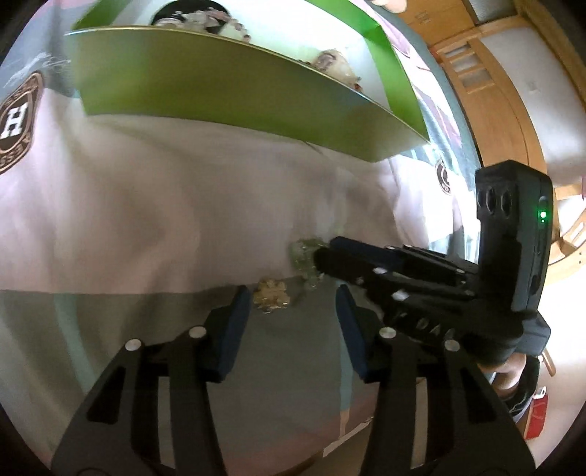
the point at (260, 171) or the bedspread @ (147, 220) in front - The bedspread @ (147, 220).
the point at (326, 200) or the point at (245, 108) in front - The point at (245, 108).
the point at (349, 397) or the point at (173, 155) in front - The point at (173, 155).
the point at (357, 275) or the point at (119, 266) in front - The point at (119, 266).
